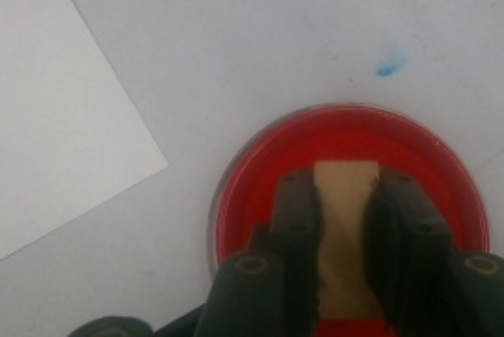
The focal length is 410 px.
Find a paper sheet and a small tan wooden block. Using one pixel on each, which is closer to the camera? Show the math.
Paper sheet: pixel (36, 142), depth ≈ 12.3 cm
Small tan wooden block: pixel (344, 177), depth ≈ 9.5 cm
Comparison: 9.5 < 12.3
Answer: small tan wooden block
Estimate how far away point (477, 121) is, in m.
0.138
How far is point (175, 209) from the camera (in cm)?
12.3
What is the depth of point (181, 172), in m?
0.125
